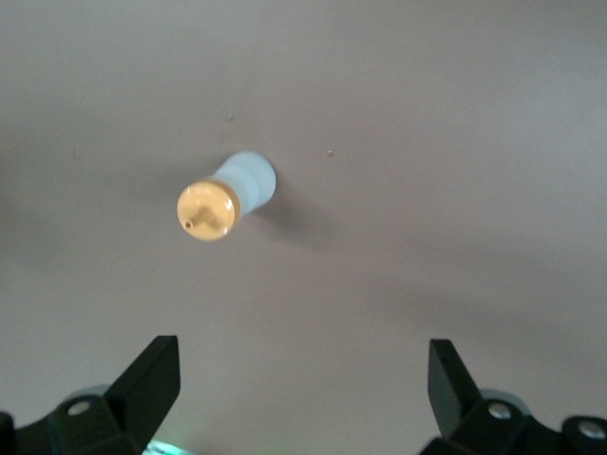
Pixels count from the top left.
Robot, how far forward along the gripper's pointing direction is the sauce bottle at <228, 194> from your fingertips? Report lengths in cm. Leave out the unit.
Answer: 22.4
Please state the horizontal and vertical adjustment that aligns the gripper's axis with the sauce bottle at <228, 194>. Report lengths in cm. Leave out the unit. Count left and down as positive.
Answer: [8.3, -3.2]
